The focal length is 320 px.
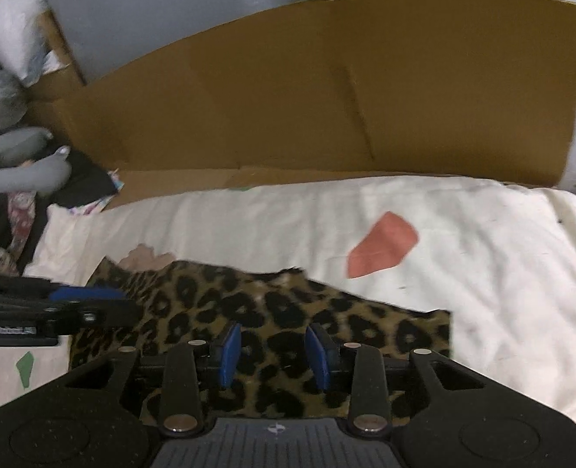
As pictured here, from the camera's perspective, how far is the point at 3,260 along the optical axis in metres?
0.358

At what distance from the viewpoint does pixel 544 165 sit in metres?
0.257

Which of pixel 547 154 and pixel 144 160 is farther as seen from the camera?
pixel 144 160

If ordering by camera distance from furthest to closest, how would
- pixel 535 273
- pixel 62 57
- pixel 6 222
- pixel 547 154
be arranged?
pixel 62 57 → pixel 6 222 → pixel 547 154 → pixel 535 273

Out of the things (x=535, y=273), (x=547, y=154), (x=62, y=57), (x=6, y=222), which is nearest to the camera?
(x=535, y=273)

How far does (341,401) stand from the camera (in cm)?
15.4

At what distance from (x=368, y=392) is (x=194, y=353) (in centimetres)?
5.1

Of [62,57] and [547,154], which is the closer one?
[547,154]

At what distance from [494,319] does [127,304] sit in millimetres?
251

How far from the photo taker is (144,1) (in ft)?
1.233

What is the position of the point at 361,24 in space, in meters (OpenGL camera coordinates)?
(0.067, 0.192, -0.244)

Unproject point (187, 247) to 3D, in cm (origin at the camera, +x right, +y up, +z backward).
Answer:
(-10.9, -1.4, -33.8)

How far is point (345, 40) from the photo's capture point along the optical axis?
0.267 m

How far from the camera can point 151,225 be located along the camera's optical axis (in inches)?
15.37

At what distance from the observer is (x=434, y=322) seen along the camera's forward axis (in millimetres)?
180

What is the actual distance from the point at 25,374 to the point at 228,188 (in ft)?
1.219

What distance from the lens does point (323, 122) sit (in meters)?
0.359

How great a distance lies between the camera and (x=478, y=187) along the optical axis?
276mm

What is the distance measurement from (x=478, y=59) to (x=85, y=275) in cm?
50.1

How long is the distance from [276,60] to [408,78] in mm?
145

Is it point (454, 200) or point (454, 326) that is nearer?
point (454, 326)

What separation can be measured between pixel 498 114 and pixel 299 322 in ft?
0.870

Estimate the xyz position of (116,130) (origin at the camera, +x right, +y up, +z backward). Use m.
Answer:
(-0.341, 0.212, -0.557)
